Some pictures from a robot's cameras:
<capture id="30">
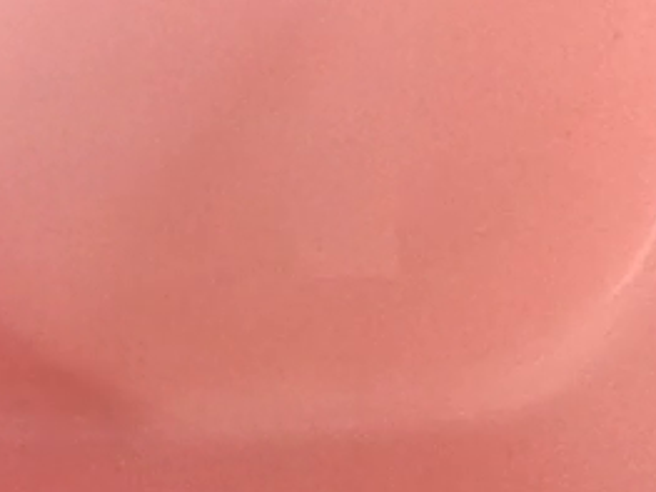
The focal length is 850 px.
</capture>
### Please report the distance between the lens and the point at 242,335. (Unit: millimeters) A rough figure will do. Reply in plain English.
The point at 242,335 has a depth from the camera of 86 mm.

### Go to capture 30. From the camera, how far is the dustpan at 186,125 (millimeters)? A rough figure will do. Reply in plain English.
Along the camera's viewing axis, the dustpan at 186,125 is 80 mm out.

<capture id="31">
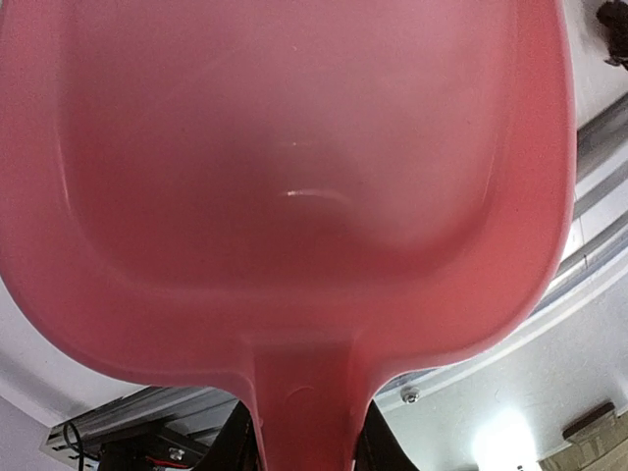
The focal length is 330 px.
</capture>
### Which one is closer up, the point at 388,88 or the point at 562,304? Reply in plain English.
Of the point at 388,88 and the point at 562,304, nearest the camera position is the point at 388,88.

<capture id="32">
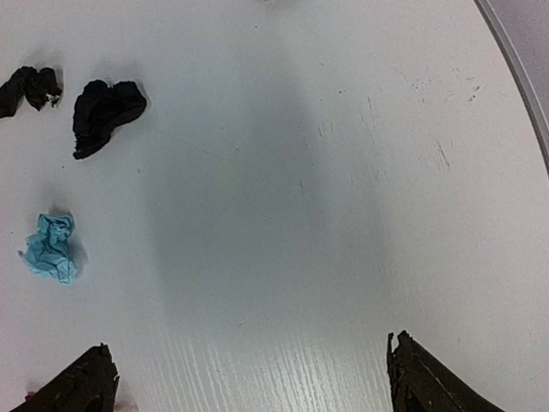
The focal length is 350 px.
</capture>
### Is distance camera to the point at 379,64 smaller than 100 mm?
no

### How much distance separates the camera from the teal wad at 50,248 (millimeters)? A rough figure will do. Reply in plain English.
The camera is separated from the teal wad at 50,248 by 207 mm.

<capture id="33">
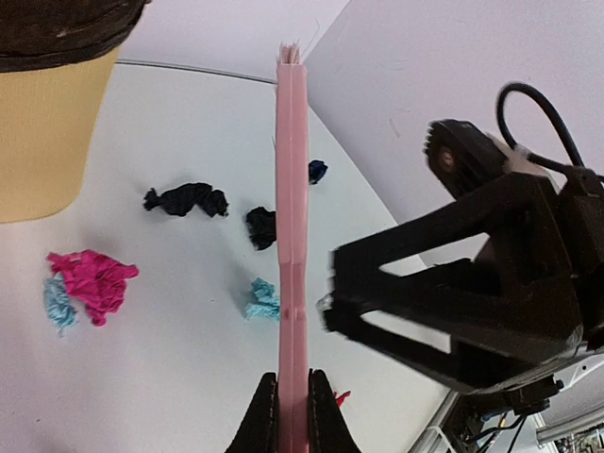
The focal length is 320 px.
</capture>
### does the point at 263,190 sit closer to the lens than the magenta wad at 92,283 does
no

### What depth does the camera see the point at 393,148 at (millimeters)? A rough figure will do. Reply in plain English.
The point at 393,148 appears at a camera distance of 635 mm.

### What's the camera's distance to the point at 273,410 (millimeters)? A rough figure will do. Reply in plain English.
Looking through the camera, the point at 273,410 is about 71 mm away.

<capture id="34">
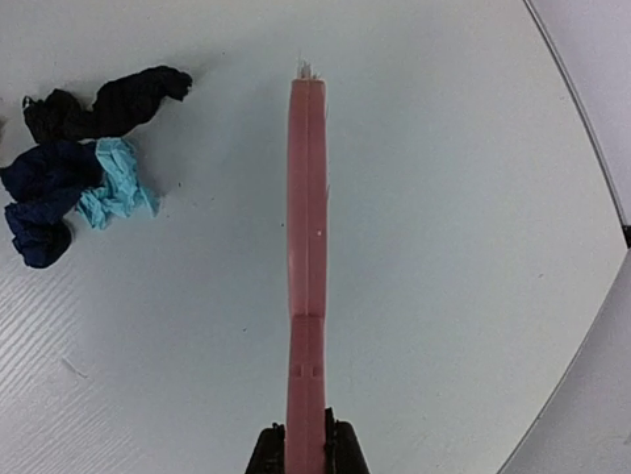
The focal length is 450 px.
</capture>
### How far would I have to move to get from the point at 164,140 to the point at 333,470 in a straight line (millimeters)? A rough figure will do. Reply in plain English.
Going straight from the point at 164,140 to the point at 333,470 covers 237 mm.

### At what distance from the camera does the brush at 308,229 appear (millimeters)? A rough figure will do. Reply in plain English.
The distance from the camera to the brush at 308,229 comes out to 111 mm.

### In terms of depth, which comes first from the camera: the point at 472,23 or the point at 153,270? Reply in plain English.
When the point at 472,23 and the point at 153,270 are compared by distance to the camera, the closer is the point at 153,270.

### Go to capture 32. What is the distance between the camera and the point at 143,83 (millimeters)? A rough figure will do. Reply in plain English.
Seen from the camera, the point at 143,83 lies at a depth of 232 mm.

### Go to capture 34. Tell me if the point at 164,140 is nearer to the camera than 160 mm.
no

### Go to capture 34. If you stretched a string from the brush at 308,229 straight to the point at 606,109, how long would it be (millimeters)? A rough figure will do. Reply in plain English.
In the real scene, the brush at 308,229 and the point at 606,109 are separated by 561 mm, point to point.

